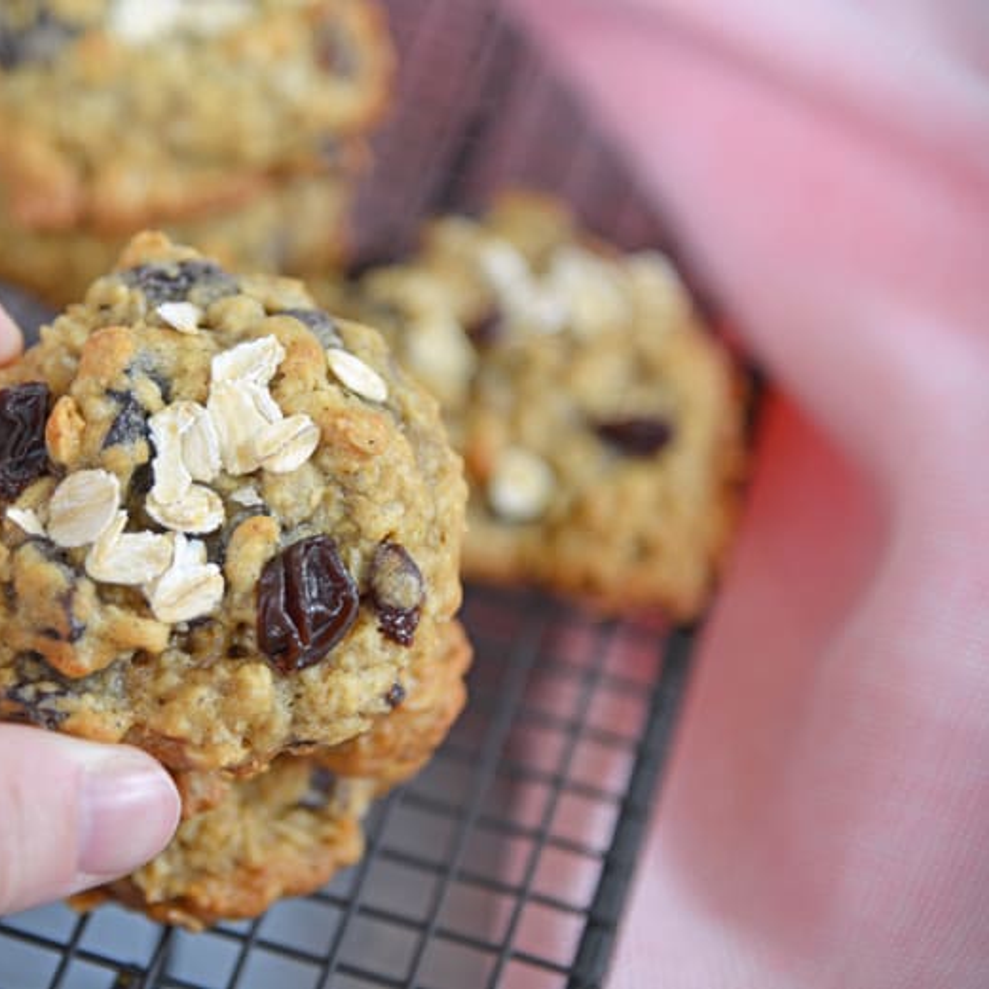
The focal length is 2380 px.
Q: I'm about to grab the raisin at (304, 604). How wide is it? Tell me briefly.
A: I'd say 11 millimetres.
